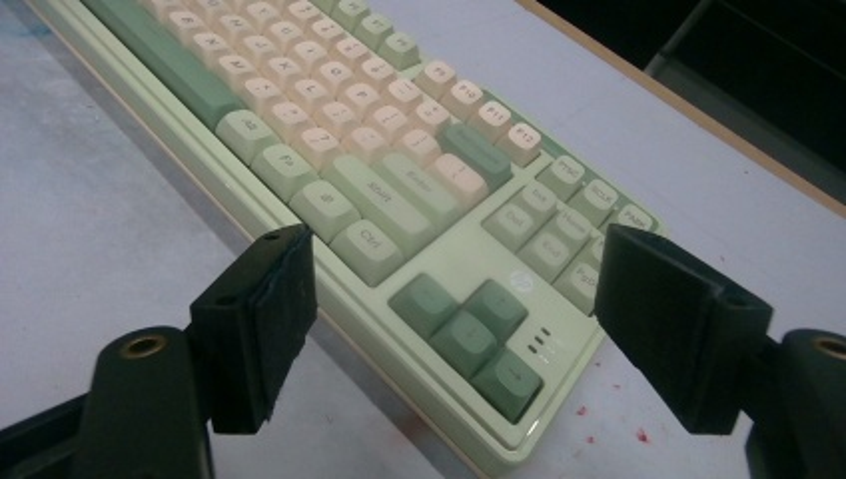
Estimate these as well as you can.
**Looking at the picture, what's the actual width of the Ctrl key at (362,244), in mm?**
22 millimetres

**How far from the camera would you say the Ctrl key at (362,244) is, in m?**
0.155 metres

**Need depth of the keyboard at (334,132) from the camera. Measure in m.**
0.189 metres

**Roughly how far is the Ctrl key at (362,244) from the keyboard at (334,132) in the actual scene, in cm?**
6.2 centimetres

